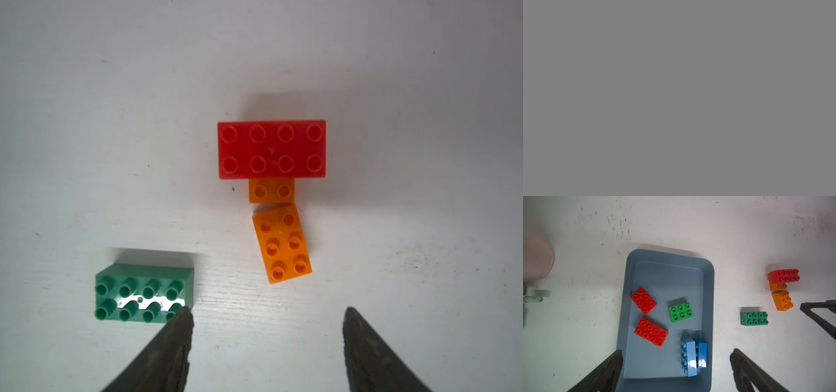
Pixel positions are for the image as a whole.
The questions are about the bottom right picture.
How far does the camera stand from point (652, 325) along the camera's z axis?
0.225m

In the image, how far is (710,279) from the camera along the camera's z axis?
0.251m

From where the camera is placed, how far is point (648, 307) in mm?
228

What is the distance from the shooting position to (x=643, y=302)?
0.229 meters

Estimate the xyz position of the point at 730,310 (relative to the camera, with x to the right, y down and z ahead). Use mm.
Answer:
(138, 45, 288)

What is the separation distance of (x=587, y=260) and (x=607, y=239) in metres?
0.060

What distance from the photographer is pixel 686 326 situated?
260 millimetres

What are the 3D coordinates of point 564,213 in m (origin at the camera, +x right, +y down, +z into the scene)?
(-0.247, -0.162, 0.238)

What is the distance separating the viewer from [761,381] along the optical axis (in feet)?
0.205

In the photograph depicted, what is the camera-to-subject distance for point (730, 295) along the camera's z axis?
0.292 meters

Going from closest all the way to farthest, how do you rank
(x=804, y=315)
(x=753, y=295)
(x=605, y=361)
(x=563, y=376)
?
(x=605, y=361) < (x=563, y=376) < (x=753, y=295) < (x=804, y=315)

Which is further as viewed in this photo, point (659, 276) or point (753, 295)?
point (753, 295)

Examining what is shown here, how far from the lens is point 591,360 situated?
0.721 feet

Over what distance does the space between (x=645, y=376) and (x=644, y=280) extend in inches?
7.68

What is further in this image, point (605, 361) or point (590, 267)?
point (590, 267)

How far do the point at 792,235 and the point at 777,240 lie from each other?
0.068 meters

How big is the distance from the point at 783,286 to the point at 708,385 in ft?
1.003
